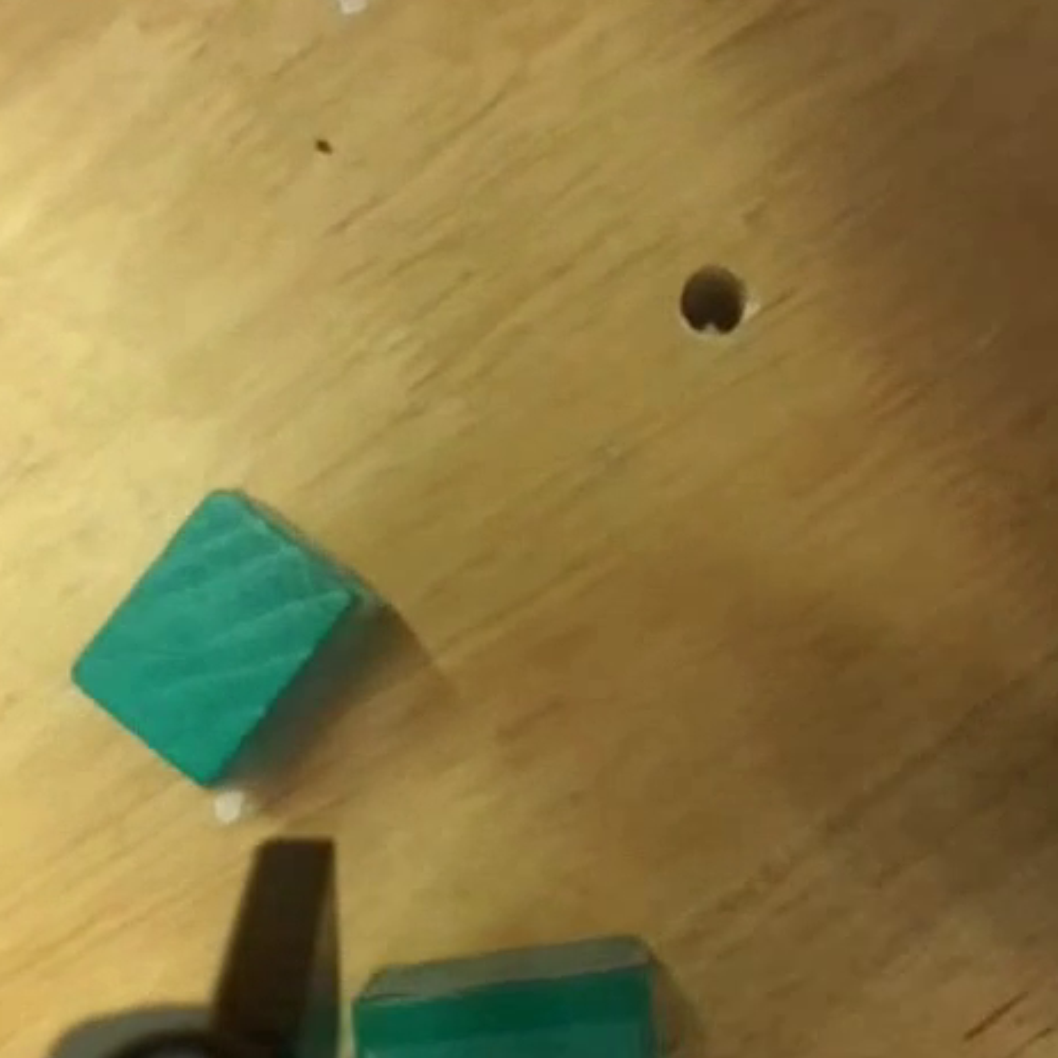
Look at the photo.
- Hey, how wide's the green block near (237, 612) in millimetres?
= 33
